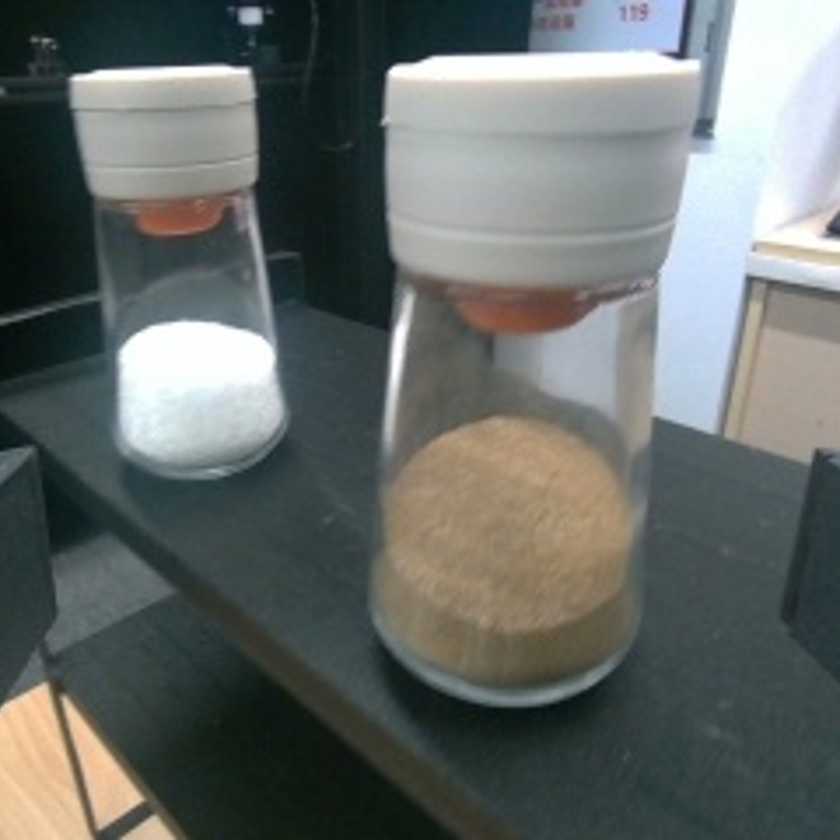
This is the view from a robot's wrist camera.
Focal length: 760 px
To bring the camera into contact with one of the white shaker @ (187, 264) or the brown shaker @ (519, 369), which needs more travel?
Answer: the white shaker
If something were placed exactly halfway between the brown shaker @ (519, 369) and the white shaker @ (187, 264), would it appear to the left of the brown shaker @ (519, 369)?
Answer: yes
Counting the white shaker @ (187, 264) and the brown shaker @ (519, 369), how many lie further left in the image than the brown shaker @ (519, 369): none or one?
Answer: one
